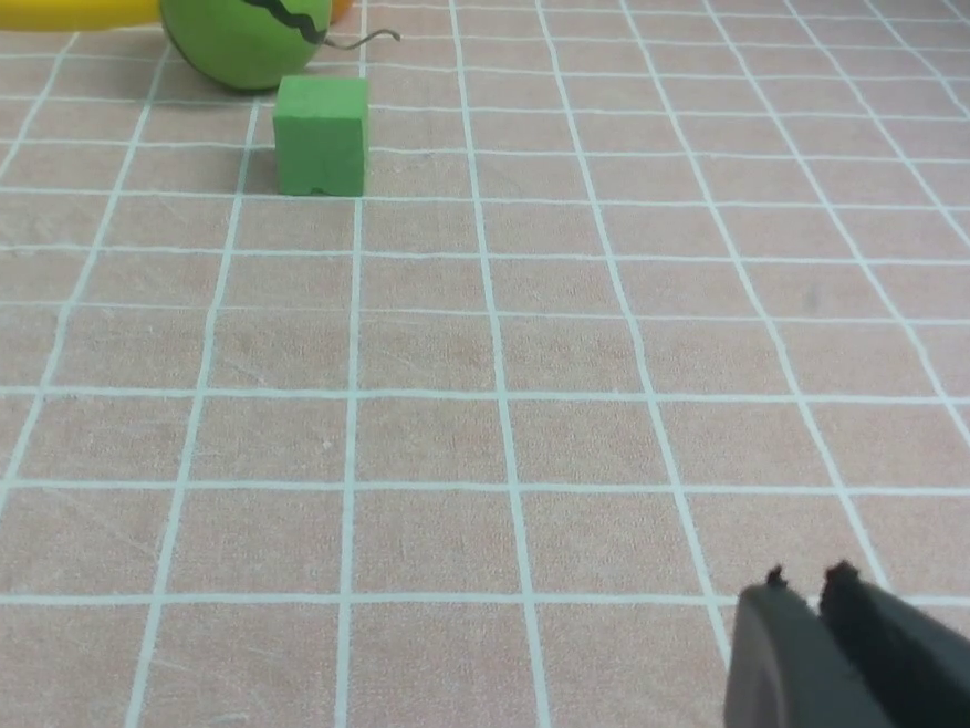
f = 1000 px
Is the green cube's width under 50 millimeters? True or false? Answer: true
What is the depth value of the green cube? Use mm. Roughly is fine. Answer: 393 millimeters
